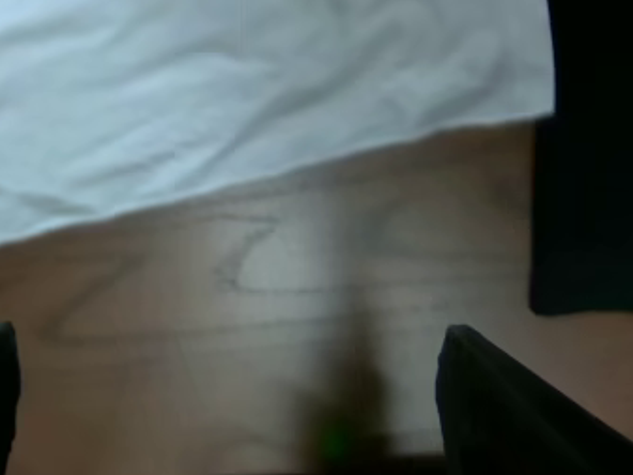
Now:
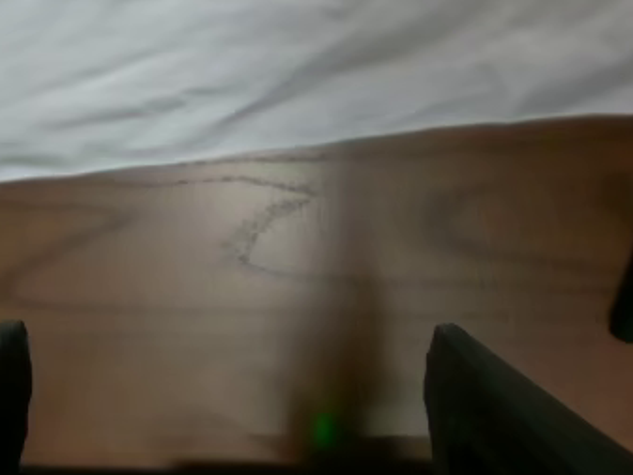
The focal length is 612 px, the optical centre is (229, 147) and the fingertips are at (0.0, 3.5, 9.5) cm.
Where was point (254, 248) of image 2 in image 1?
[240, 272]
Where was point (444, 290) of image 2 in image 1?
[393, 289]
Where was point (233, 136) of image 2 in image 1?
[214, 174]
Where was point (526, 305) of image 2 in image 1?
[459, 294]
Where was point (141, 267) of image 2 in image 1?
[156, 299]
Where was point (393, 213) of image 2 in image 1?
[340, 229]
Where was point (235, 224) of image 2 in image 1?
[222, 253]
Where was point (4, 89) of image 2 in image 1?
[45, 159]
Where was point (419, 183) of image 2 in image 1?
[355, 203]
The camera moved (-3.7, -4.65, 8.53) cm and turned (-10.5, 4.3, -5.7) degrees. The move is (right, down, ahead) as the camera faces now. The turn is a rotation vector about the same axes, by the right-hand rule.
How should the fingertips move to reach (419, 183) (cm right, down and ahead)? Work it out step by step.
Match in image 1: (355, 203)
Lens distortion: small
Without the rotation = (355, 203) rotated by (10.5, -4.3, 5.7) degrees = (307, 100)
Parallax in x = 307 - 419 = -112 px
Pixels from centre = 307 - 229 = 78 px
Depth = (focal length * move right - pixels from centre * move ahead) / parallax = (612 * (-3.7) - 78 * 8.53) / (-112) = (-2264.4 - 665.34) / (-112) = -2929.74 / (-112) = 26.2 cm
Right of the camera = (x - centre x) * depth / focal length = (419 - 229) * 26.2 / 612 = 8.1 cm
Down from the camera = (y - centre y) * depth / focal length = (183 - 147) * 26.2 / 612 = 1.5 cm
Offset = (right, down, depth) - fingertips = (8.1, 1.5, 26.2) - (0.0, 3.5, 9.5) = (8.1, -2.0, 16.7) cm
Between the fingers? no
